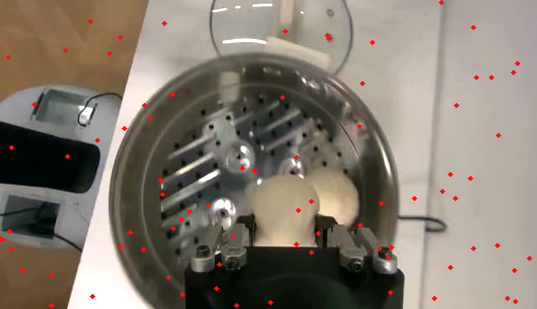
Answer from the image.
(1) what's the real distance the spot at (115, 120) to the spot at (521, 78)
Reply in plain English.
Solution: Approximately 1.130 m.
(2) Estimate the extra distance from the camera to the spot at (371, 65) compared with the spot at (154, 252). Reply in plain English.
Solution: The spot at (371, 65) is farther by 0.236 m.
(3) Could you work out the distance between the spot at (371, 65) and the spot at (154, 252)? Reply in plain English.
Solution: ~0.496 m
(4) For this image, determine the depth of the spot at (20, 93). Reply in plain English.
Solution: The camera is 0.977 m from the spot at (20, 93).
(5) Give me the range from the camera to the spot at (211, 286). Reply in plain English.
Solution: About 0.132 m from the camera.
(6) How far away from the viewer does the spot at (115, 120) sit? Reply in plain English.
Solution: 0.964 m.
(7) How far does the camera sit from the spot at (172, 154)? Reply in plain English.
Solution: Somewhere near 0.329 m.
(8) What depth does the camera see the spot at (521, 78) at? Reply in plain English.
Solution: Estimated at 0.541 m.
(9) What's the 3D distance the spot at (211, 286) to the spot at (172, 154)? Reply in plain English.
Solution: It comes to 0.226 m.
